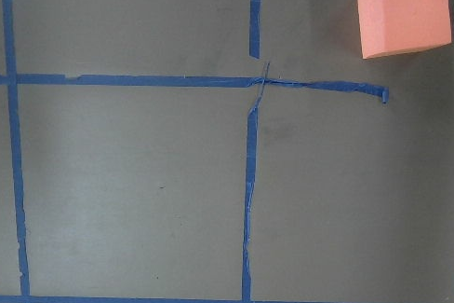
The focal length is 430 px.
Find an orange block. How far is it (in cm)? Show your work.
Location: (402, 6)
Edges: (359, 18), (447, 6)
Size in pixels = sqrt((447 - 359)^2 + (18 - 6)^2) = 89 px
Physical size: about 7.8 cm
Depth = focal length * physical size / size in pixels = 430 * 7.8 / 89 = 37.7 cm
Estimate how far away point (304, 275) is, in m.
0.469
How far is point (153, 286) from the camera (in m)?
0.475
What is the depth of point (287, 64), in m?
0.429
